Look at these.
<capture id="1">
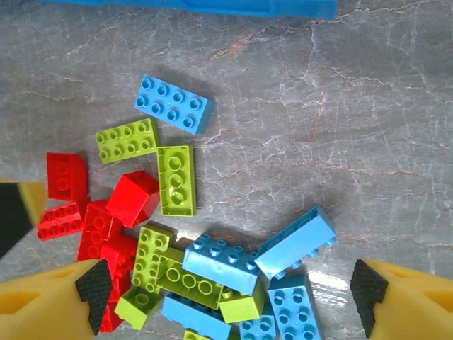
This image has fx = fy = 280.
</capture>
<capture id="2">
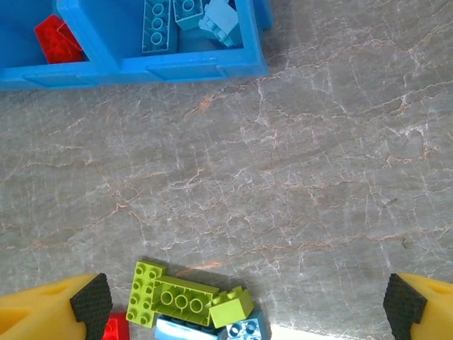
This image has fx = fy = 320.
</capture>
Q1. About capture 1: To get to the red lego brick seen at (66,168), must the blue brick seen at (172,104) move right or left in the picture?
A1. left

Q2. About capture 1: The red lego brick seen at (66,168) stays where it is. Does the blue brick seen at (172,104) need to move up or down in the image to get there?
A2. down

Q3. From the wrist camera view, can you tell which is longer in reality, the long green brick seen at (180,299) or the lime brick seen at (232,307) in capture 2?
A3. long green brick

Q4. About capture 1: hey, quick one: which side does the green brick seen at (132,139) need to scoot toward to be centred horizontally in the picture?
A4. right

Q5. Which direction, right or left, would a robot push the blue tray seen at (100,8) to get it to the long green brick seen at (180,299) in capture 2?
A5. right

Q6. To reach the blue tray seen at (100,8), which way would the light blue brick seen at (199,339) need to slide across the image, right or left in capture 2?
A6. left

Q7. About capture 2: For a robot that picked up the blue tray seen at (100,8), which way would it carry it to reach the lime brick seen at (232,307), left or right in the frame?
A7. right

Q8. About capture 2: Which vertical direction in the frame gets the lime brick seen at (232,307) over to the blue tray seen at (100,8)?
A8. up

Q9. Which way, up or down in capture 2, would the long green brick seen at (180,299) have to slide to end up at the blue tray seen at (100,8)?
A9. up

